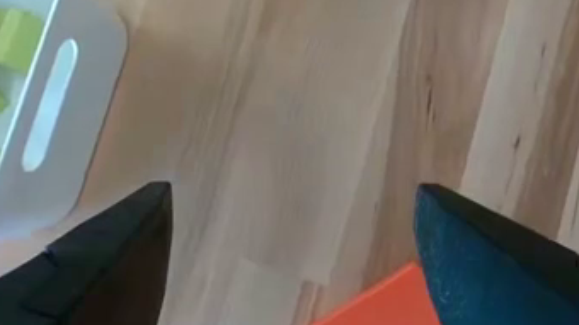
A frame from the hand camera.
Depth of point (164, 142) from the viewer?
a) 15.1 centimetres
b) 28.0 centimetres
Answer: b)
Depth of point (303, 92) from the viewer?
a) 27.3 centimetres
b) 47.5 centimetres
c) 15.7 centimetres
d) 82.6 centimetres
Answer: a)
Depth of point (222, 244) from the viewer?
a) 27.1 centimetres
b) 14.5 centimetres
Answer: a)
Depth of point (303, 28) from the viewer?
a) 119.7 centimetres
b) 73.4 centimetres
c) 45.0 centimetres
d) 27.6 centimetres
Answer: d)
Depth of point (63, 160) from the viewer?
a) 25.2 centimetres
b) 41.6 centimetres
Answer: a)
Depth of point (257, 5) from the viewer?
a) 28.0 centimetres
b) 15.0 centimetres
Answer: a)
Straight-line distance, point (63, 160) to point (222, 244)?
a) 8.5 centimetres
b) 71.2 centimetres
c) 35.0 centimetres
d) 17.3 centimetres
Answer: a)
